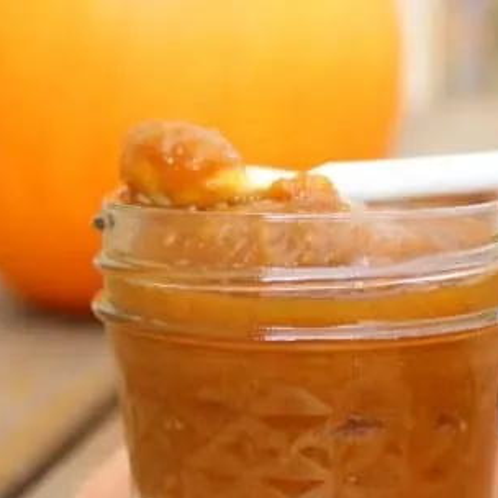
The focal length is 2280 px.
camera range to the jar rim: 0.357 m
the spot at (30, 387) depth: 0.472 m
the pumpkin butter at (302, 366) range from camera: 0.355 m
